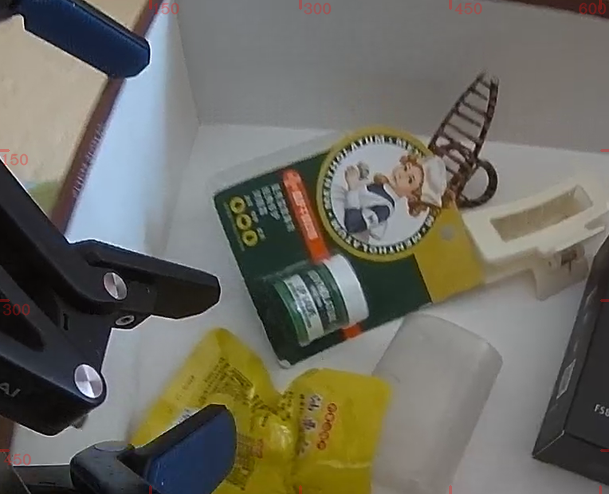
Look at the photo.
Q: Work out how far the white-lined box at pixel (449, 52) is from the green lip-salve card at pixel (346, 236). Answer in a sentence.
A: A straight line from the white-lined box at pixel (449, 52) to the green lip-salve card at pixel (346, 236) would be 111 mm long.
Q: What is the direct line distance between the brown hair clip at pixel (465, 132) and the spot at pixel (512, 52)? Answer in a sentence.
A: distance from the brown hair clip at pixel (465, 132) to the spot at pixel (512, 52) is roughly 54 mm
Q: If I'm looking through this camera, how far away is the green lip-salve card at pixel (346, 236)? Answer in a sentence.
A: The green lip-salve card at pixel (346, 236) is at a depth of 287 mm.
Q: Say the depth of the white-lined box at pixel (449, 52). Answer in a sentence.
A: Looking through the camera, the white-lined box at pixel (449, 52) is about 294 mm away.
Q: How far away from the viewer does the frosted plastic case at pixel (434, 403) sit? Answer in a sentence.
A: The camera is separated from the frosted plastic case at pixel (434, 403) by 251 mm.
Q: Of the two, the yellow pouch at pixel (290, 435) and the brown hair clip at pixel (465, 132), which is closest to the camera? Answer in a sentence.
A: Measured from the camera, the closer of the yellow pouch at pixel (290, 435) and the brown hair clip at pixel (465, 132) is the yellow pouch.
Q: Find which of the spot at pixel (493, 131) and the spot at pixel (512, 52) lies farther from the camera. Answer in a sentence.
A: Of the two, the spot at pixel (493, 131) and the spot at pixel (512, 52), the farther is the spot at pixel (493, 131).
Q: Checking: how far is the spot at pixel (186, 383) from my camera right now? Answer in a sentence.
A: Looking through the camera, the spot at pixel (186, 383) is about 268 mm away.
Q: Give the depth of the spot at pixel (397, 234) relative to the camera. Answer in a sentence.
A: Measured from the camera, the spot at pixel (397, 234) is 288 mm away.
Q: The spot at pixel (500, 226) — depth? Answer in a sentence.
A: The spot at pixel (500, 226) is at a depth of 292 mm.
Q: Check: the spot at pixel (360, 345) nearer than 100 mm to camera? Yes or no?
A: no
